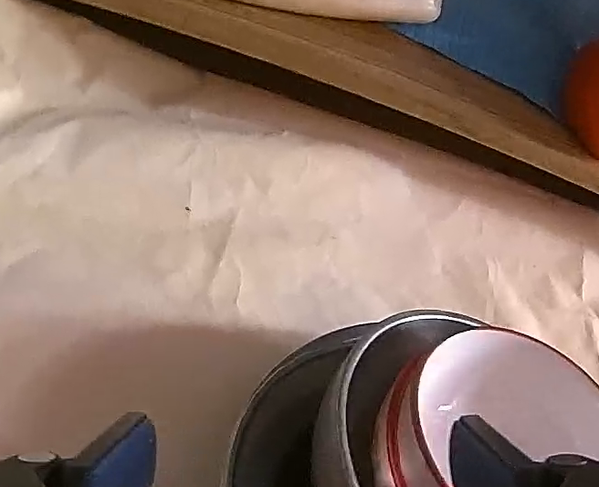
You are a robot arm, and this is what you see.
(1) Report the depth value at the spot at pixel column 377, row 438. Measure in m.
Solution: approx. 0.197 meters
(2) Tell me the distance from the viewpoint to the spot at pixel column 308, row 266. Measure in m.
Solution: approx. 0.313 meters
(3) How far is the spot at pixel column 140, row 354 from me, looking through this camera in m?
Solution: approx. 0.246 meters
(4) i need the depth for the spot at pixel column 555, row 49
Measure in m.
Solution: approx. 0.370 meters
